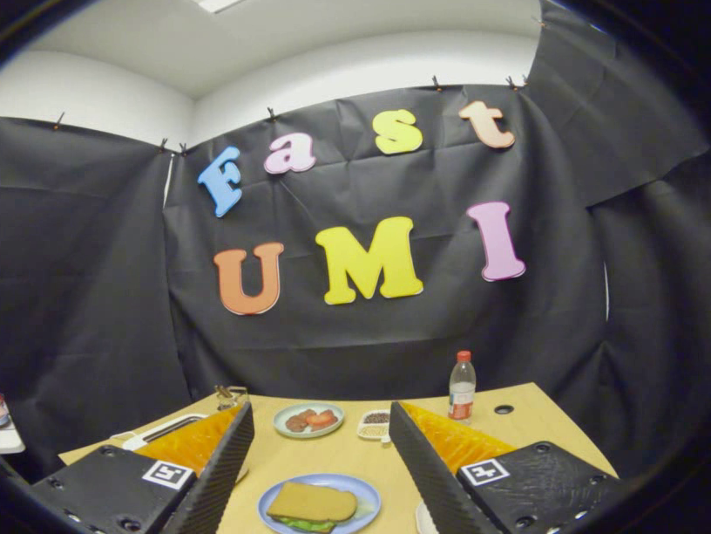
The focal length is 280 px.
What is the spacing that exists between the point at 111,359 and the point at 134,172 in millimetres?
995

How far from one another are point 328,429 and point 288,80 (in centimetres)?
194.4

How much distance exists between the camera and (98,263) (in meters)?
0.759

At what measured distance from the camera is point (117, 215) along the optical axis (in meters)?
0.869

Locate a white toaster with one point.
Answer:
(165,429)

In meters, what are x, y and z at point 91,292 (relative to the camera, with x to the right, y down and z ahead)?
(-1.010, 0.096, 0.706)

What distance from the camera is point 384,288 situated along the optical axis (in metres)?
0.975

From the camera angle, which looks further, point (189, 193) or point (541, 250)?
point (189, 193)

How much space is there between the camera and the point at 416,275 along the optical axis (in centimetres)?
96.1

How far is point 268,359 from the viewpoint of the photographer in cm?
99.6

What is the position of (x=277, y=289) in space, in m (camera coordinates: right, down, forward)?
(-0.295, 0.096, 1.036)

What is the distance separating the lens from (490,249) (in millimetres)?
916

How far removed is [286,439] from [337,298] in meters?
0.576

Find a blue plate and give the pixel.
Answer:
(365, 503)

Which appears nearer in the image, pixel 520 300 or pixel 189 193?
pixel 520 300

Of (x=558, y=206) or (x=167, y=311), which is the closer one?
(x=558, y=206)

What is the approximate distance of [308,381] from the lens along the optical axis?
0.961 metres

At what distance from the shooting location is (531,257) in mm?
882

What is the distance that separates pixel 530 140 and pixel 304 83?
4.026 ft

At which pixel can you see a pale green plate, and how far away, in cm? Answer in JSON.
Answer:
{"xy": [308, 420], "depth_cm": 66.2}

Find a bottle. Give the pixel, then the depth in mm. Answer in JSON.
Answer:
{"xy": [462, 386], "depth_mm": 551}
